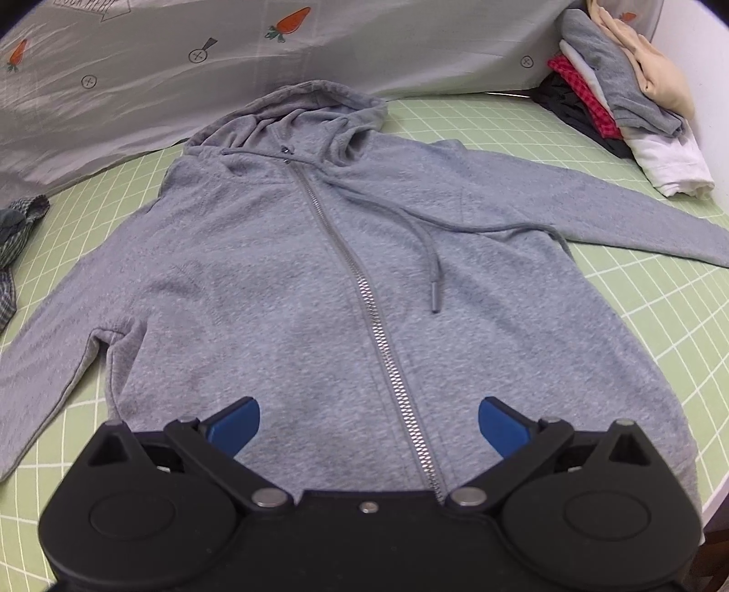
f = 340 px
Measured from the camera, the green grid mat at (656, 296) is 0.246 meters away.
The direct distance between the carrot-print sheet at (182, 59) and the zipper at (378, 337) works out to 0.499 meters.
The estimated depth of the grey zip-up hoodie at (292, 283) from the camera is 0.231 meters.
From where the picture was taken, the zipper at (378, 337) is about 0.212 meters away.
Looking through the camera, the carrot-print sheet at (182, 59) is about 0.335 meters away.
